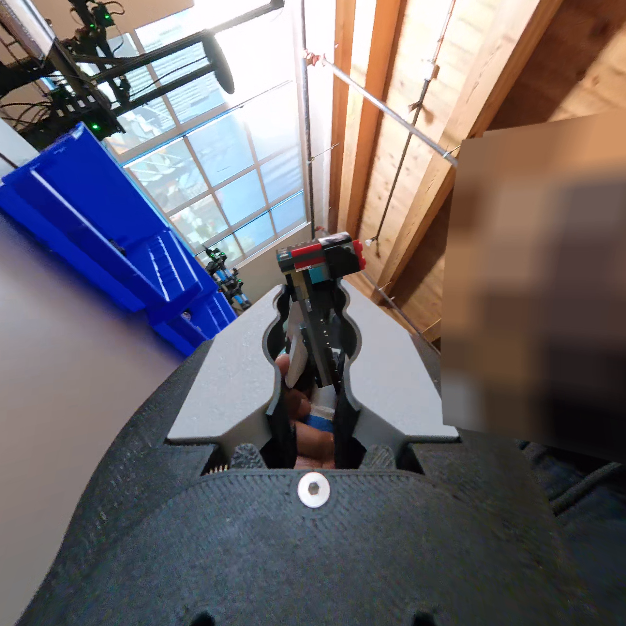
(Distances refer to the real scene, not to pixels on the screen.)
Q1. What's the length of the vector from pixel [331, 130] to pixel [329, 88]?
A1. 45.6 cm.

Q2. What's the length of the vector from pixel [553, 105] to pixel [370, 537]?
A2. 283.3 cm.

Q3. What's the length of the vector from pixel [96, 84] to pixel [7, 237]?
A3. 142.0 cm.

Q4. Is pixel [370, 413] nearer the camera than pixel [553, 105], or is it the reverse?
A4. Pixel [370, 413].

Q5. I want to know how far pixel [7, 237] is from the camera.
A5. 25.2 cm.

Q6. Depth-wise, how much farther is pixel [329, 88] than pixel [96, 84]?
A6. 182.0 cm.

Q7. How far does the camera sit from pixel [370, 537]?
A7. 4.4 cm.

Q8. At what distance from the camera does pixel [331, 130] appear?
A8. 336.2 cm.

